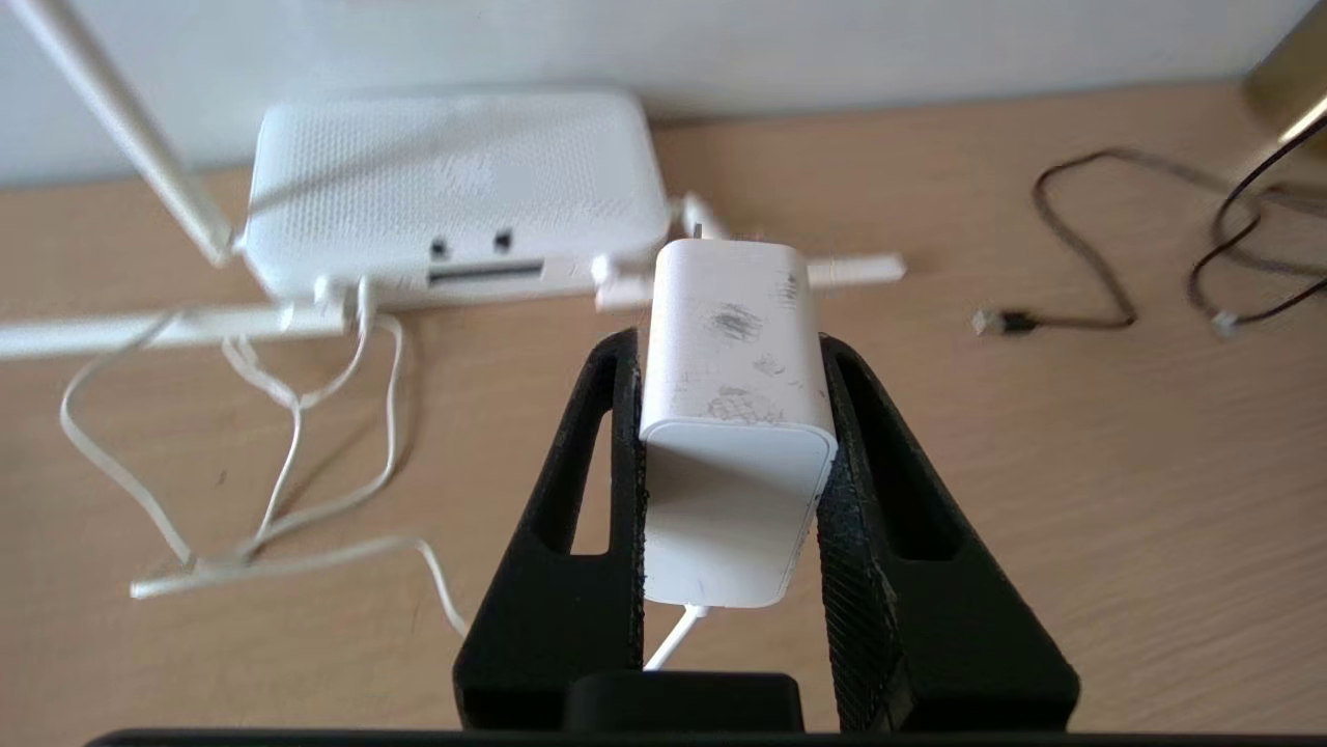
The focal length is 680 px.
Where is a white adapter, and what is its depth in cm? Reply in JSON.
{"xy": [739, 439], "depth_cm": 9.4}
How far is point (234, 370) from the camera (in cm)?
32.7
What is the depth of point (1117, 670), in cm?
29.1
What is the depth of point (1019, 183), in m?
0.47
